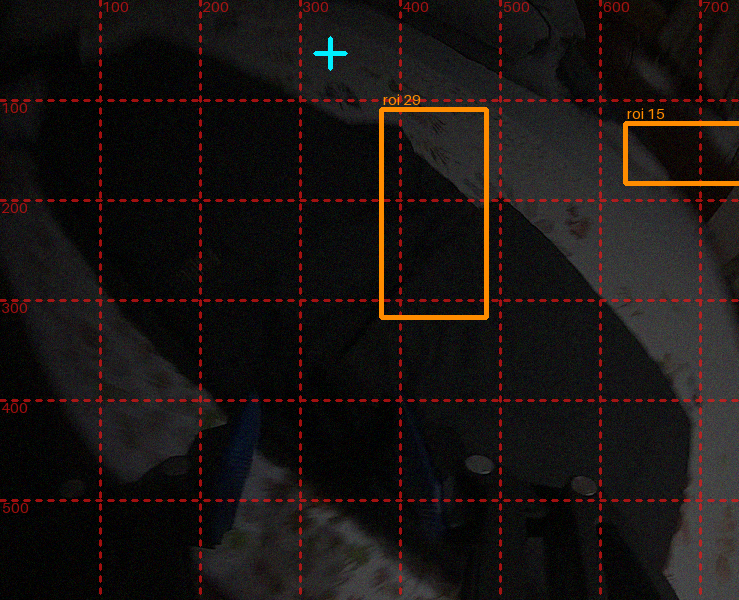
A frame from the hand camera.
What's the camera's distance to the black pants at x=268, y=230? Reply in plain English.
In camera coordinates, the black pants at x=268, y=230 have a depth of 0.193 m.

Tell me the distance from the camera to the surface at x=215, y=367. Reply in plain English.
The surface at x=215, y=367 is at a depth of 0.158 m.

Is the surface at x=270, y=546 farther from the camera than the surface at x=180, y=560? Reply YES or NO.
YES.

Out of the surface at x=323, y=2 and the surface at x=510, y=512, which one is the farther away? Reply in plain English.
Seen from the camera, of the surface at x=323, y=2 and the surface at x=510, y=512 the further one is the surface at x=323, y=2.

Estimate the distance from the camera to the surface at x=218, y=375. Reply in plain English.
The z-distance from the camera to the surface at x=218, y=375 is 0.158 m.

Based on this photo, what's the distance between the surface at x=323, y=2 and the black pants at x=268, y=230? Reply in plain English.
Straight-line distance, the surface at x=323, y=2 to the black pants at x=268, y=230: 1.172 m.

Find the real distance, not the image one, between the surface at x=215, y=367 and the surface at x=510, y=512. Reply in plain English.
The vector from the surface at x=215, y=367 to the surface at x=510, y=512 has a length of 0.140 m.

